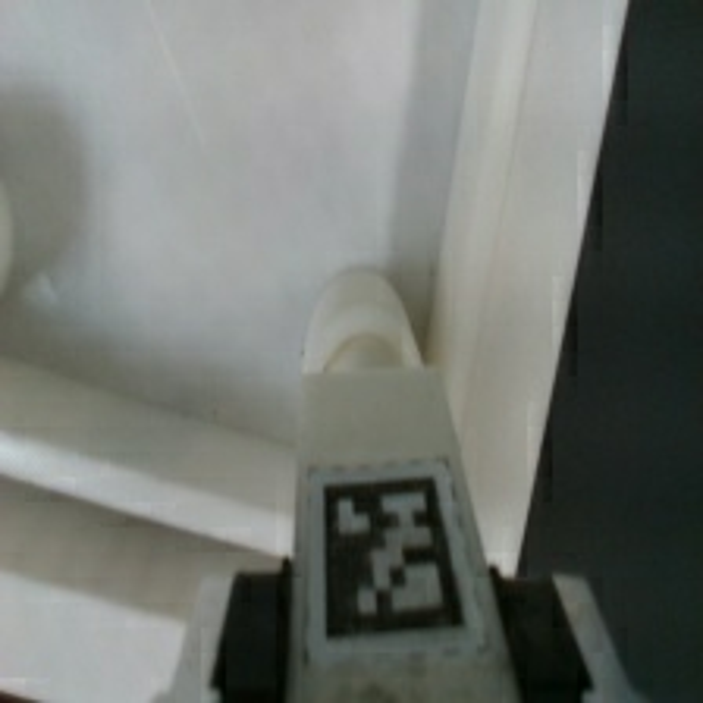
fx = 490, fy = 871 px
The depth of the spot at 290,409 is 0.147 m.
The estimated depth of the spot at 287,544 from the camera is 0.133 m.
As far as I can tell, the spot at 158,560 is 0.133 m from the camera.
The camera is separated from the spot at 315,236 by 0.139 m.
